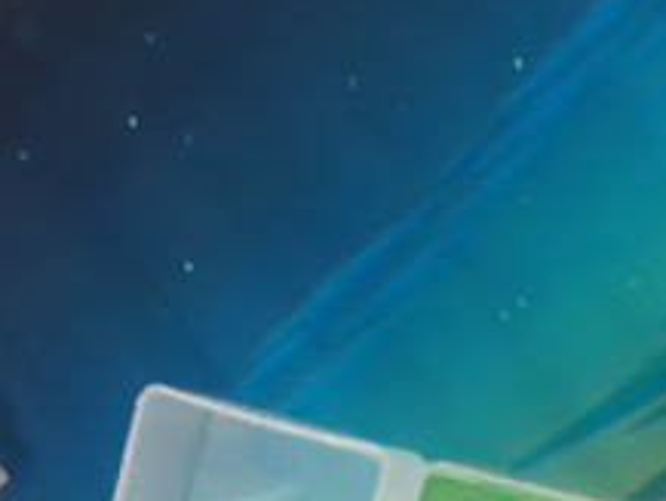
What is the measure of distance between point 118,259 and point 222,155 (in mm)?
56

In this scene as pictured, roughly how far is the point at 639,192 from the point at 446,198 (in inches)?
2.89

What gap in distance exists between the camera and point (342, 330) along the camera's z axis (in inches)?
20.81

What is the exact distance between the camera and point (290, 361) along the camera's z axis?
1.739ft

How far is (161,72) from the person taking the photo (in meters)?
0.548

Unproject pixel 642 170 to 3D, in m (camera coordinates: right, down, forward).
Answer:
(0.117, -0.031, 0.518)

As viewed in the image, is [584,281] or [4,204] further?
[4,204]

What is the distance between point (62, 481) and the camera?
0.538 m

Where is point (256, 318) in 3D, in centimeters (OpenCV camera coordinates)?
(-2.9, 2.6, 53.4)

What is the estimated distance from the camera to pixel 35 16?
21.95 inches

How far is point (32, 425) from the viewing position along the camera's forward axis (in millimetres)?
542

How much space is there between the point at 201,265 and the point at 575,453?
0.522ft

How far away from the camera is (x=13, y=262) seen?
1.802ft

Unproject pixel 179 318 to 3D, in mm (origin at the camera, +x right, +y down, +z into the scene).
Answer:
(-58, 26, 538)

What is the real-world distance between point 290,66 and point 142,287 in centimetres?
10.1

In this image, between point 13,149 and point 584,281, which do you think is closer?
point 584,281

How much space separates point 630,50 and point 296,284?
0.507 ft

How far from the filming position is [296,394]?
528 millimetres

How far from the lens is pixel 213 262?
0.538 meters

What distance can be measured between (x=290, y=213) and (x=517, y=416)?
116 mm
